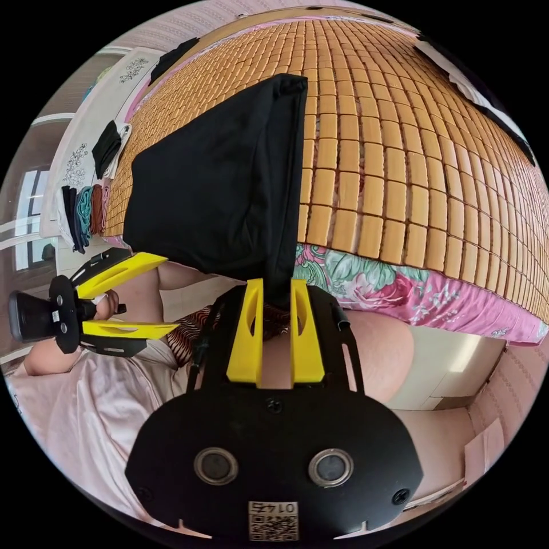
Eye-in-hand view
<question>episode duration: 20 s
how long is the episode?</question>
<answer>The episode is 20 s long.</answer>
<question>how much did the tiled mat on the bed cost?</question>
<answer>Can't tell the mat's price from the photo.</answer>
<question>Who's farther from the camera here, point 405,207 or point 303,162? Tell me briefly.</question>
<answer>Point 303,162 is further.</answer>
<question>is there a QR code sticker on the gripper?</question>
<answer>Yes, there's a QR code sticker on the gripper's black body.</answer>
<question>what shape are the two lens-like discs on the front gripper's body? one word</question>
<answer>Round</answer>
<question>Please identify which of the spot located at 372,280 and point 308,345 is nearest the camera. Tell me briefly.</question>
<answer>Point 308,345, I think.</answer>
